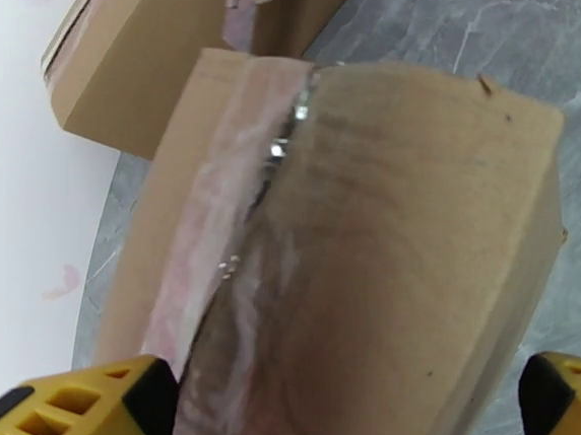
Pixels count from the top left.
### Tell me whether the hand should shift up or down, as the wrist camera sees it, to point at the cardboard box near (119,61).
up

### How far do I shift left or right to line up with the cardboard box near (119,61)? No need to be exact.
16 centimeters left

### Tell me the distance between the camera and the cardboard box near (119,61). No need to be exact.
25 centimeters

